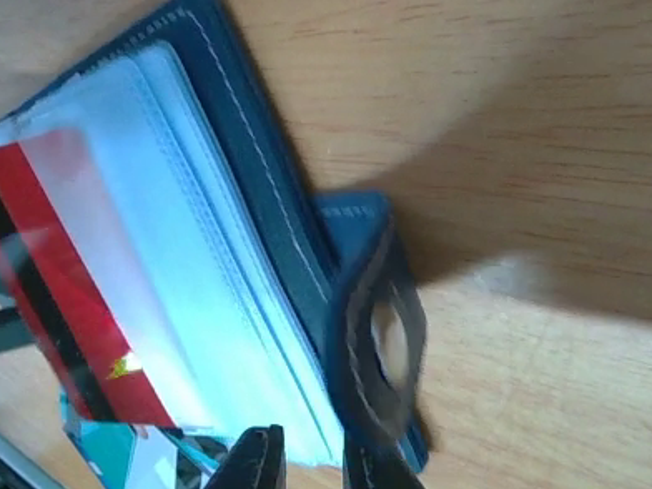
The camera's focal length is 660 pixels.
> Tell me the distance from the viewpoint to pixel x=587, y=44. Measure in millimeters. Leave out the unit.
75
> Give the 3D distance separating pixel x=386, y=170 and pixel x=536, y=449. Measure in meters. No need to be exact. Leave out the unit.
0.06
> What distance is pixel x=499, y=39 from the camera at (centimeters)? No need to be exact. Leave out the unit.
8
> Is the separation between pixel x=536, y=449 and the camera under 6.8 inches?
yes
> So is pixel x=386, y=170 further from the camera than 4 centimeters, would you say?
yes
